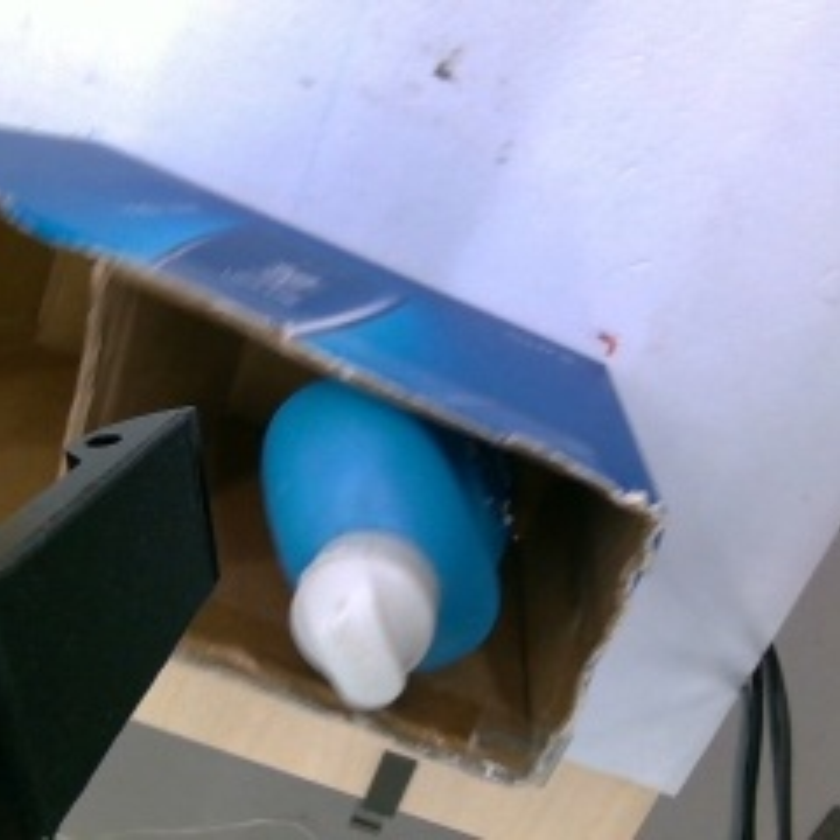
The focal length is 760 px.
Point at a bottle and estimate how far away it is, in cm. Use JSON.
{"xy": [383, 488], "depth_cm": 18.7}
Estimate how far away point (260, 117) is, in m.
0.322
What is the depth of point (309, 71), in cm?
31.7
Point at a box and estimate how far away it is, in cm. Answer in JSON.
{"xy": [22, 292], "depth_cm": 32.4}
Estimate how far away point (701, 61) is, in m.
0.313
